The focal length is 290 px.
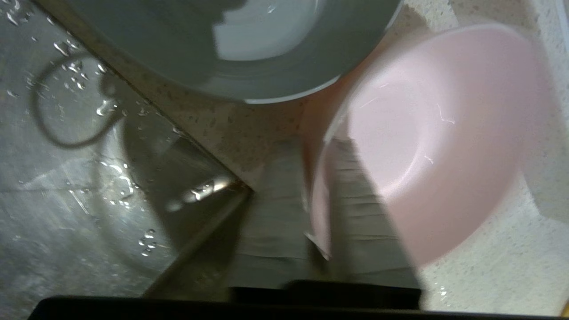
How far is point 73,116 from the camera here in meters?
0.298

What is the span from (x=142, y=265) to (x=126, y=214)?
6.5 centimetres

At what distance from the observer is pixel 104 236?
334 mm

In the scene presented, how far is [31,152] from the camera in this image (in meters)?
0.287

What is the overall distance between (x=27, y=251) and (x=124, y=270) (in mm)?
99

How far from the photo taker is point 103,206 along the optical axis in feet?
1.079

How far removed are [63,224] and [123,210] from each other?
0.063 meters

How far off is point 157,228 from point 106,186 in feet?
0.242

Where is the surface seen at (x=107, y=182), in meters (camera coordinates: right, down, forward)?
(-0.201, 0.024, 0.319)

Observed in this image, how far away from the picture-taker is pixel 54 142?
1.011 ft

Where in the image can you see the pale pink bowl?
[444, 147]

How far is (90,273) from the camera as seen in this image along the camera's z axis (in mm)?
330

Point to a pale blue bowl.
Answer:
[249, 44]

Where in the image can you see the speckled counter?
(489, 275)

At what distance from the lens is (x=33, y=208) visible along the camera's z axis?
11.98 inches

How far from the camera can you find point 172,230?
1.102 ft

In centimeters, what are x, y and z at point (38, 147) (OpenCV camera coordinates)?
(-25.2, -1.4, 28.8)
